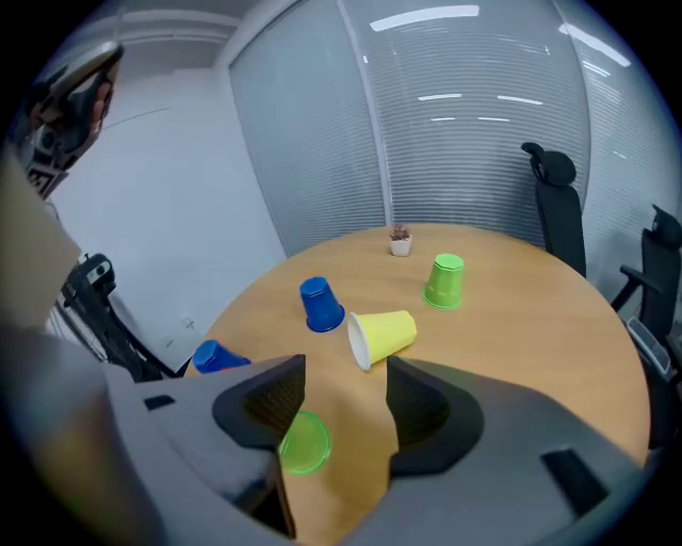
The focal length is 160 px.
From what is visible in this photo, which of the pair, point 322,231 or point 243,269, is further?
point 243,269

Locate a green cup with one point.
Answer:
(306, 445)

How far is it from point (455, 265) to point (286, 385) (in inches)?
10.32

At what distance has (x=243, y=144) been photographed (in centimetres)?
104.1

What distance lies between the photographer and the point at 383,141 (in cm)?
66.9

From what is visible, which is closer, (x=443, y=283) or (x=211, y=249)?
(x=443, y=283)

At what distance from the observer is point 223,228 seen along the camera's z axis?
118.7 centimetres

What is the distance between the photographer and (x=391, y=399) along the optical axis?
94 mm

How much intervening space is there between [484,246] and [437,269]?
11.76 inches

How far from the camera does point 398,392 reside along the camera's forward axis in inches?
3.43

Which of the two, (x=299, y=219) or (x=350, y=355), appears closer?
(x=350, y=355)

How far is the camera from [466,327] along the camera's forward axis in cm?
20.5

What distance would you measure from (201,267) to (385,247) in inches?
59.10

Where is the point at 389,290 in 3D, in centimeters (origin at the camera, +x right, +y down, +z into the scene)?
(9.4, 3.0, 31.6)

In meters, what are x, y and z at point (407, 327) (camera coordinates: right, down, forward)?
(0.082, 0.066, 0.190)

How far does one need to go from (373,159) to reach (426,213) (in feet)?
1.36

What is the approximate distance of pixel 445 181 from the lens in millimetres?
642

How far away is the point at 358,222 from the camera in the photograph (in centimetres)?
103.2
